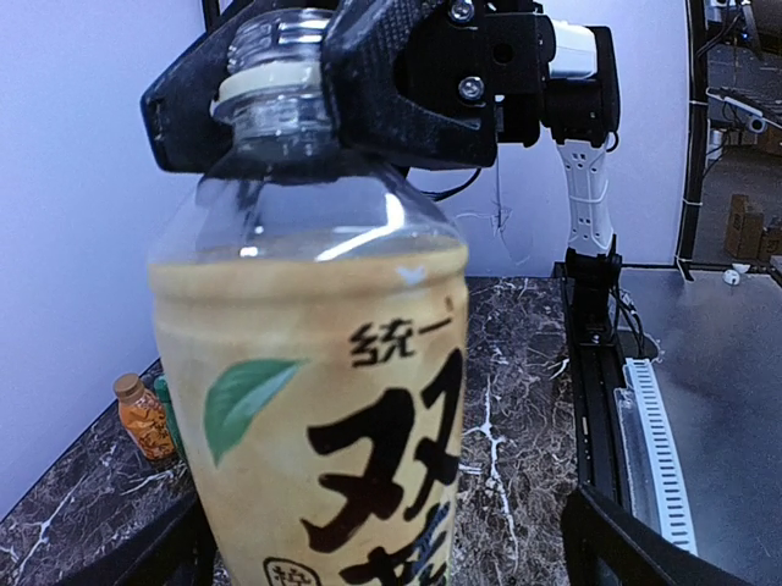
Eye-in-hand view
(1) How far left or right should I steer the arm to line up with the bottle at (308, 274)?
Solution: left by 11 mm
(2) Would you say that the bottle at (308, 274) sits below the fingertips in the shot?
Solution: no
